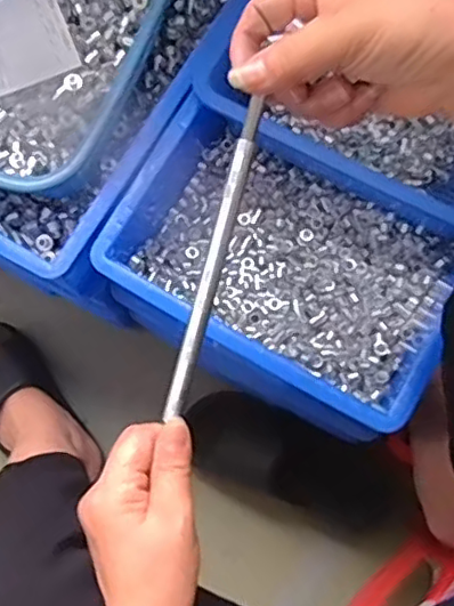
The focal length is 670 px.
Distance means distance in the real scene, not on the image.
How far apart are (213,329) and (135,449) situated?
207 mm

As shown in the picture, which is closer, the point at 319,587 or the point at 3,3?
the point at 3,3

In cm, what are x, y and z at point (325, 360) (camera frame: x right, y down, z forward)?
(9.0, 5.2, 62.1)

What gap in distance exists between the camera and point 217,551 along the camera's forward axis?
0.873 m

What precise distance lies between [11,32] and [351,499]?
611 mm

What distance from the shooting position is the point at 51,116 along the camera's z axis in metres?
0.655

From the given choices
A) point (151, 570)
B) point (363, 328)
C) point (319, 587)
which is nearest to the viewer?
point (151, 570)

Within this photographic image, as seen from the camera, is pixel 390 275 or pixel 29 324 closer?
pixel 390 275

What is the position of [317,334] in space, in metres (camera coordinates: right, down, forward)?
(0.085, 0.030, 0.639)

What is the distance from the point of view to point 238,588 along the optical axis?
864 mm

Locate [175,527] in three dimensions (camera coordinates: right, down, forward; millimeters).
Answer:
(-29, 124, 368)

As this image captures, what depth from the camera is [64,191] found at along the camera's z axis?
0.665m

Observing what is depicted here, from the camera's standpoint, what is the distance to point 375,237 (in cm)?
65.8

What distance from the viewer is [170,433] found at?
393 mm

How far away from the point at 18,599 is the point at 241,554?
19.68 inches

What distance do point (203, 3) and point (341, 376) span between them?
42.7 cm

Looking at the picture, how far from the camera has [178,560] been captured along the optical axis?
0.363 metres

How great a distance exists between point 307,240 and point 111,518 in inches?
15.15

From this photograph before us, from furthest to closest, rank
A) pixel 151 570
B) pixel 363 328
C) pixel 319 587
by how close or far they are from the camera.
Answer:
1. pixel 319 587
2. pixel 363 328
3. pixel 151 570

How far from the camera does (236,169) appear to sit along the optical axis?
1.181ft

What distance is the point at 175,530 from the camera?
36.8cm

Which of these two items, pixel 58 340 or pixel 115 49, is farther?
pixel 58 340

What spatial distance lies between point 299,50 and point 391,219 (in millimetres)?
356
